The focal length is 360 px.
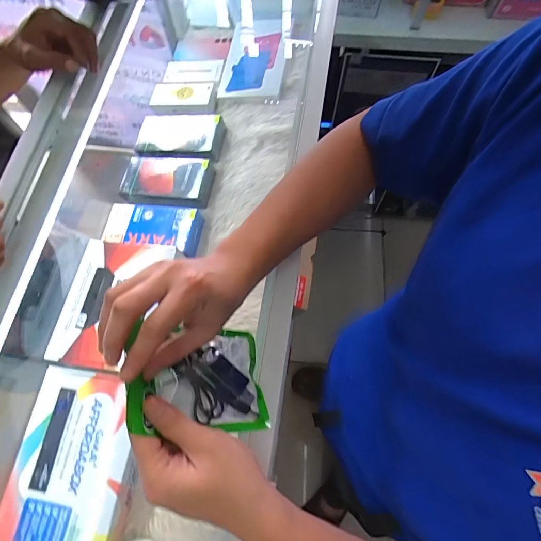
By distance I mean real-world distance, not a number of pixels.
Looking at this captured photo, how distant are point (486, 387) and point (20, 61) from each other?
0.690 m

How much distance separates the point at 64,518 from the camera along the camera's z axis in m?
0.524

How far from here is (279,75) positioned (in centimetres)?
81.0

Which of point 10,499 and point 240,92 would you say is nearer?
point 10,499

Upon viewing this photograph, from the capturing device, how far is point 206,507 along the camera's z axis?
26.5 centimetres

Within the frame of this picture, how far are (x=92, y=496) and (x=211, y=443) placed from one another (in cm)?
37.9

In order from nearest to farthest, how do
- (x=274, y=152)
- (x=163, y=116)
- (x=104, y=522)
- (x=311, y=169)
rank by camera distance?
(x=311, y=169) < (x=104, y=522) < (x=274, y=152) < (x=163, y=116)

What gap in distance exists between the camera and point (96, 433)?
557mm

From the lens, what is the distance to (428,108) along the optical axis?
32.2cm

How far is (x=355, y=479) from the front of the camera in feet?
1.524

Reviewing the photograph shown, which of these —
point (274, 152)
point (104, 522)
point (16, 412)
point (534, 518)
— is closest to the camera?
point (534, 518)

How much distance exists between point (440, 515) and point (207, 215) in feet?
1.974

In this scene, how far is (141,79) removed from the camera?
4.663ft

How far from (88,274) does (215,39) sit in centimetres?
66.8

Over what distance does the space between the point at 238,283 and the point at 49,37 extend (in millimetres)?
467

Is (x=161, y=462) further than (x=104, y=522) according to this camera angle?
No

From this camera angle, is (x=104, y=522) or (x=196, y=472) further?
(x=104, y=522)

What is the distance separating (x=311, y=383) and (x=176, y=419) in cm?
119.5

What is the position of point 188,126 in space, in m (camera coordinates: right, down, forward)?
(-0.191, -0.337, 0.850)

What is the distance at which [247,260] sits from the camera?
354mm

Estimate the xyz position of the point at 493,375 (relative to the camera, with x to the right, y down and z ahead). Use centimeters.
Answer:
(14.2, 6.7, 23.2)

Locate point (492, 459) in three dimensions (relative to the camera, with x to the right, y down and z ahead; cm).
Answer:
(13.8, 11.8, 22.7)

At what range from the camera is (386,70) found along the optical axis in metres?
1.040
